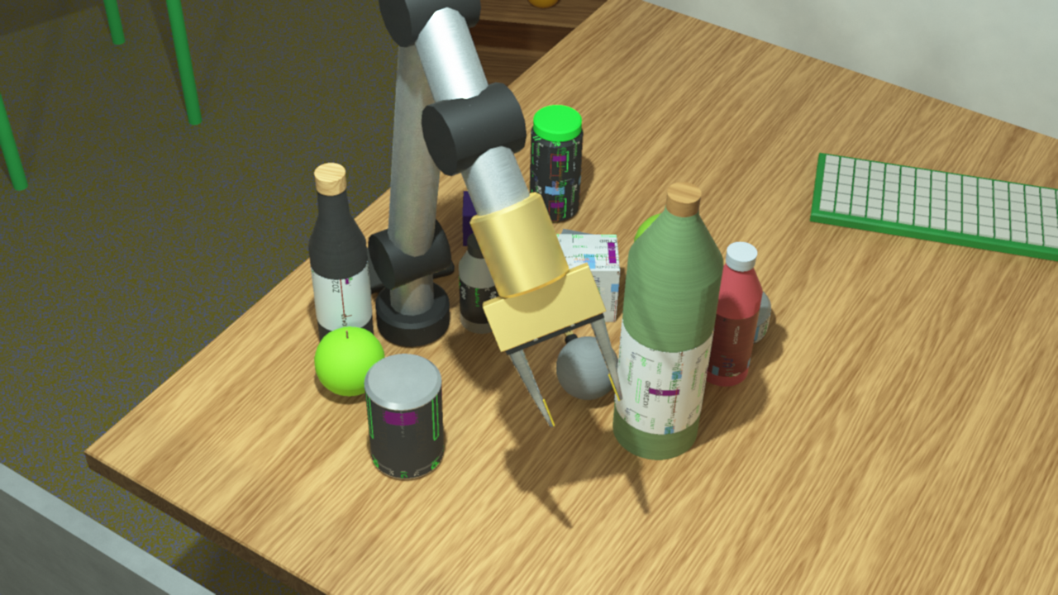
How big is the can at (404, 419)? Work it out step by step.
Real span ≈ 12.6 cm
Edges: (402, 354), (406, 478)
Apparent span = √((406 − 402)² + (478 − 354)²) = 124 px
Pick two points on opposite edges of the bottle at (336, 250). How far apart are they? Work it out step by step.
Real span ≈ 5.8 cm
Edges: (309, 254), (366, 247)
Apparent span = √((366 − 309)² + (254 − 247)²) = 57 px
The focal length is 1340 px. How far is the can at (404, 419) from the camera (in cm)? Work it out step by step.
Distance from the camera = focal length × real span ÷ apparent span = 1340 × 12.6 ÷ 124 = 136.2 cm
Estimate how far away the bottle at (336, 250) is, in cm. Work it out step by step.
Distance from the camera = focal length × real span ÷ apparent span = 1340 × 5.8 ÷ 57 = 136.4 cm
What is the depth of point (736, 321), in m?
1.368
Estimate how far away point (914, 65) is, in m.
1.829
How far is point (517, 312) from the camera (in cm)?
114.9
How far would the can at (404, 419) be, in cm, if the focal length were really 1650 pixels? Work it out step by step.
Distance from the camera = focal length × real span ÷ apparent span = 1650 × 12.6 ÷ 124 = 167.7 cm
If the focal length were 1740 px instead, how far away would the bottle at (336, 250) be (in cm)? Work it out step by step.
Distance from the camera = focal length × real span ÷ apparent span = 1740 × 5.8 ÷ 57 = 177.1 cm
